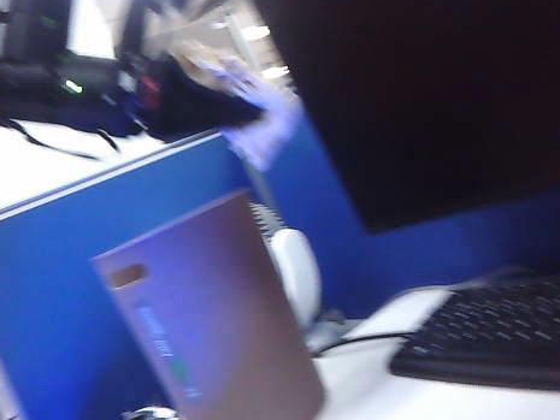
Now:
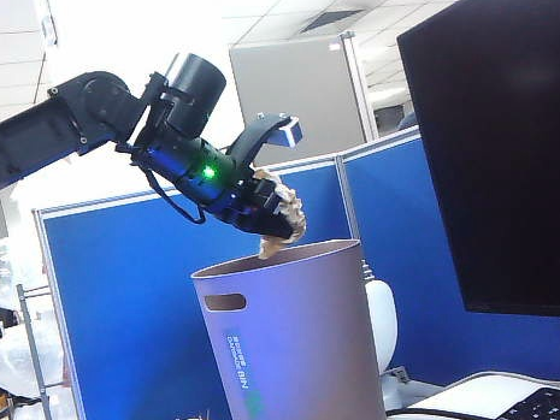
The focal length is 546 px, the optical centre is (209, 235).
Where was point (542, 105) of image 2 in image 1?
[383, 20]
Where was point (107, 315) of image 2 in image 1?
[32, 326]
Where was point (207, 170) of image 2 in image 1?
moved
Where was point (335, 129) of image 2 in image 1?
hidden
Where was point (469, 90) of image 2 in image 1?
[319, 23]
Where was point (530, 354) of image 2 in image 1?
[441, 265]
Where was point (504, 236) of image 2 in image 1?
[382, 155]
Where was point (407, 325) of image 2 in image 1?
[329, 269]
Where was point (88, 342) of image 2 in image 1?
[18, 357]
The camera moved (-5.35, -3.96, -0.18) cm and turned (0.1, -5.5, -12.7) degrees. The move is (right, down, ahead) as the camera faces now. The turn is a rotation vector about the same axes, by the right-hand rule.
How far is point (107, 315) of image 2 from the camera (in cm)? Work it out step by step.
Same point in image 1: (32, 326)
Lens distortion: small
Without the rotation = (32, 326) rotated by (-0.1, 5.5, 12.7) degrees = (73, 290)
Shift in x = 73 − 107 = -34 px
Pixels from centre = 73 − 209 = -136 px
Depth = (focal length × move right − pixels from centre × move ahead) ÷ shift = (546 × (-5.35) − (-136) × (-0.18)) ÷ (-34) = (-2921.1 − 24.48) ÷ (-34) = -2945.58 ÷ (-34) = 86.6 cm
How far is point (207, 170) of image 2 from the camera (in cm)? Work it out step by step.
Same point in image 1: it moved, so can't triangulate
Depth by eye ≈ 54.0 cm
